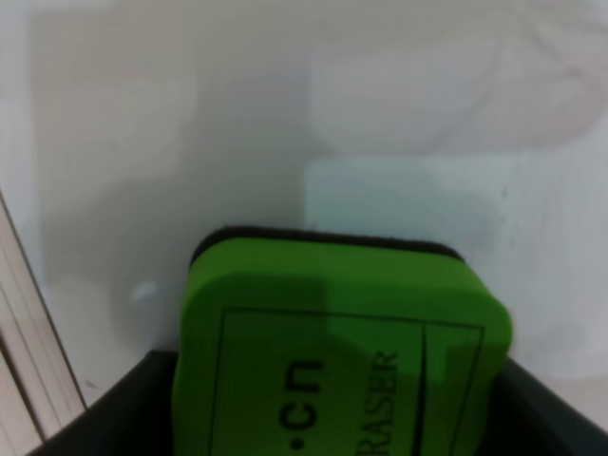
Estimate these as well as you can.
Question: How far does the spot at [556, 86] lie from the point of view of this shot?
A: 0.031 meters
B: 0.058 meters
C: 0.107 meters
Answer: C: 0.107 meters

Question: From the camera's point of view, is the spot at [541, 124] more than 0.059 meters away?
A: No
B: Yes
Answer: B: Yes

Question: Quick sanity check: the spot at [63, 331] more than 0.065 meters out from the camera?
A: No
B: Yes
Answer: B: Yes

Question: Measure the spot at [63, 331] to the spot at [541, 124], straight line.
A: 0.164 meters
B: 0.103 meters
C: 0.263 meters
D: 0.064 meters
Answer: B: 0.103 meters

